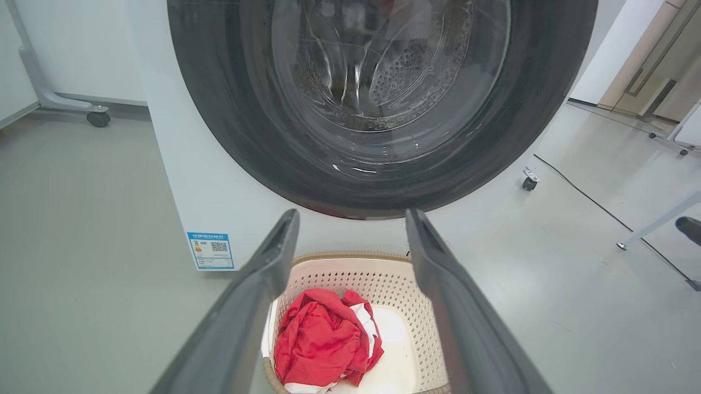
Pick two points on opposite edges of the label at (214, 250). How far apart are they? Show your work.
Actual size ~ 7.0 cm
Endpoints: (192, 250), (230, 250)
Apparent size = 230 - 192 = 38 px
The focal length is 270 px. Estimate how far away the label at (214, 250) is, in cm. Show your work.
Distance from the camera = focal length * actual size / apparent size = 270 * 7.0 / 38 = 49.7 cm
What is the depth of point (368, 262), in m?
0.512
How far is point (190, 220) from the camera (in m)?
0.455
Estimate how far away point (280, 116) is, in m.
0.355
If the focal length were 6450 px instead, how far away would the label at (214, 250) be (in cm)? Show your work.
Distance from the camera = focal length * actual size / apparent size = 6450 * 7.0 / 38 = 1188.2 cm
